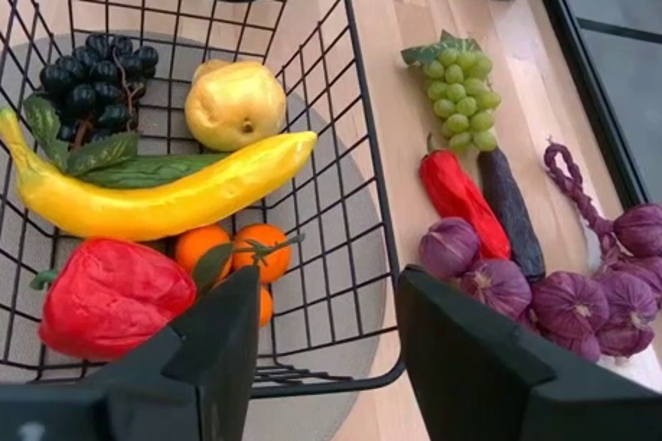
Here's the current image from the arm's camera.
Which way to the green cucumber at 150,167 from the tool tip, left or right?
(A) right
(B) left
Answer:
B
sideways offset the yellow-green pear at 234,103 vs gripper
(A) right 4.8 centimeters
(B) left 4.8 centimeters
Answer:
B
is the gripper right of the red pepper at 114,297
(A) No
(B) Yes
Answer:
B
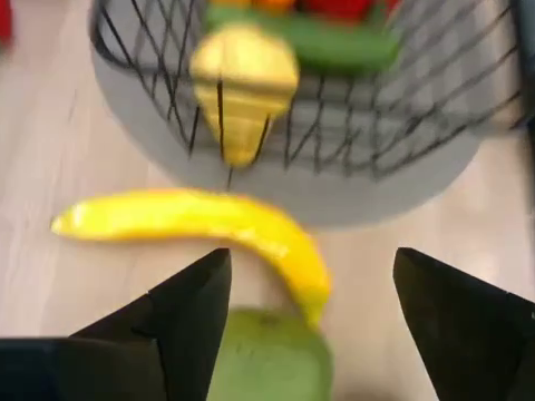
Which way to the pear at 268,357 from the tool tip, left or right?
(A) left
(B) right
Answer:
A
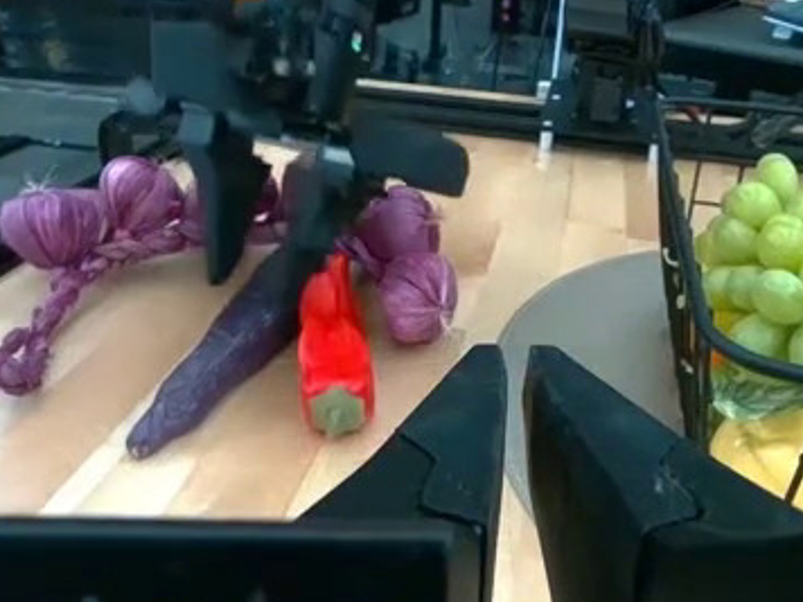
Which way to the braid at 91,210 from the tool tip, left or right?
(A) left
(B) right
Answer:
A
